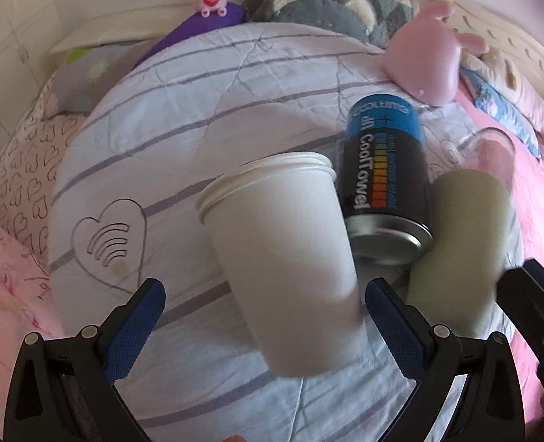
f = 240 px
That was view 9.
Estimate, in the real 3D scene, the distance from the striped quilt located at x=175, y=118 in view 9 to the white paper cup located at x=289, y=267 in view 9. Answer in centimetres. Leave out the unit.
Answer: 16.5
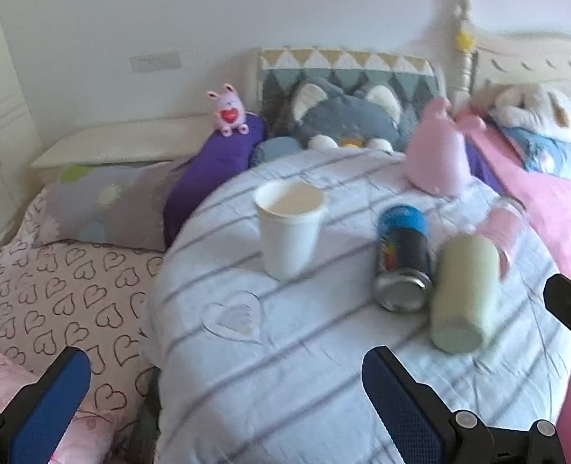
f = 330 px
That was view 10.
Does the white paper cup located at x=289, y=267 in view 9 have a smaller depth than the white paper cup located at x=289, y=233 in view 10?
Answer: yes
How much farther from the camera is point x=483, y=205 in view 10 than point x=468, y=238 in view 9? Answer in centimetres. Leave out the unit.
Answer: 36.7
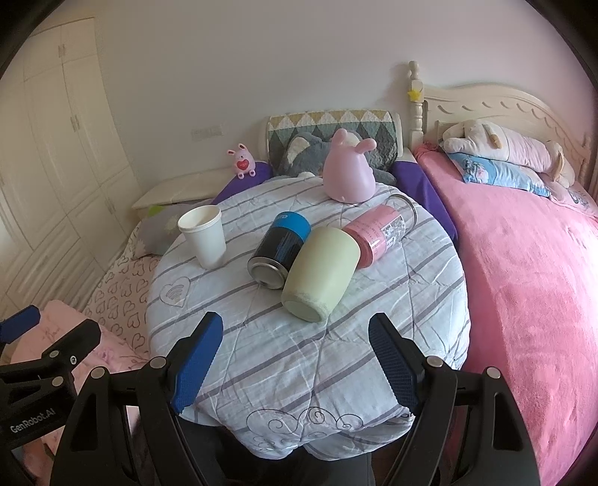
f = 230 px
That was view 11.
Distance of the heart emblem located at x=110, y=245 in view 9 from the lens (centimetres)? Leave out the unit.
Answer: 13.4
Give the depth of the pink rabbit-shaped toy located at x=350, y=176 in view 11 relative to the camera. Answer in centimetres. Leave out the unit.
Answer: 42.6
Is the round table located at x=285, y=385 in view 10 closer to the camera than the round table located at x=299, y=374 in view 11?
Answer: no
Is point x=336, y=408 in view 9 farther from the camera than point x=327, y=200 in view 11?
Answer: no
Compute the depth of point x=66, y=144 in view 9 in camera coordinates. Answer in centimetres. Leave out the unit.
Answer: 62.6
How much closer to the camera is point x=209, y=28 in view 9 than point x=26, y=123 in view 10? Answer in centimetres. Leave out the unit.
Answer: 91.9
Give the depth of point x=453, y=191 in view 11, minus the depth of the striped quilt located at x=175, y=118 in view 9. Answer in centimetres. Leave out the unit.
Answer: 53.2
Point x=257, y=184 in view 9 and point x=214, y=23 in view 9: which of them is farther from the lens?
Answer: point x=214, y=23 in view 9
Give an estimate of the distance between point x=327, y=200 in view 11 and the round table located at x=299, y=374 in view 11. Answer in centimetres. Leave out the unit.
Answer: 36.5
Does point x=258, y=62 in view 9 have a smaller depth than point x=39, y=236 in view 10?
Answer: yes
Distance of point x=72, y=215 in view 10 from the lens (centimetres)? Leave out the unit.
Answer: 103.1
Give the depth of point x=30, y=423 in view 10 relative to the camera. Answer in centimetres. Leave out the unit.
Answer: 5.3
